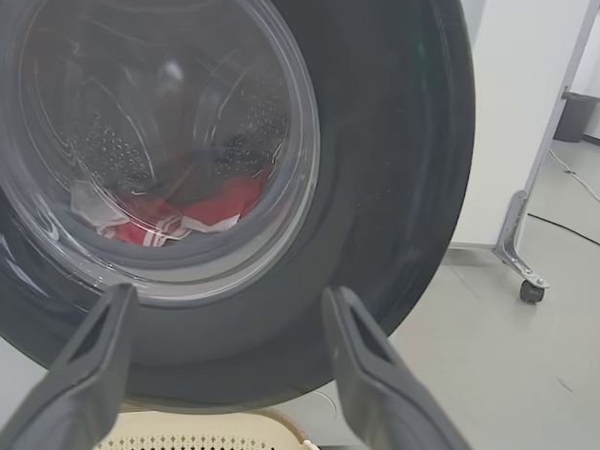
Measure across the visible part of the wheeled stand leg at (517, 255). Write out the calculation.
Actual size: about 24.4 cm
Endpoints: (507, 211), (529, 303)
Apparent size = sqrt((529 - 507)^2 + (303 - 211)^2) = 95 px
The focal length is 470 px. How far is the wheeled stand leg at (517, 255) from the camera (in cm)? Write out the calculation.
Depth = focal length * actual size / apparent size = 470 * 24.4 / 95 = 120.7 cm
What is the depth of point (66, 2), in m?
0.408
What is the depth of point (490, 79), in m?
1.019
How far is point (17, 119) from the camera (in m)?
0.445
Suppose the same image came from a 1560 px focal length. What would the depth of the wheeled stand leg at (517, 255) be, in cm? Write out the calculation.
Depth = focal length * actual size / apparent size = 1560 * 24.4 / 95 = 400.7 cm
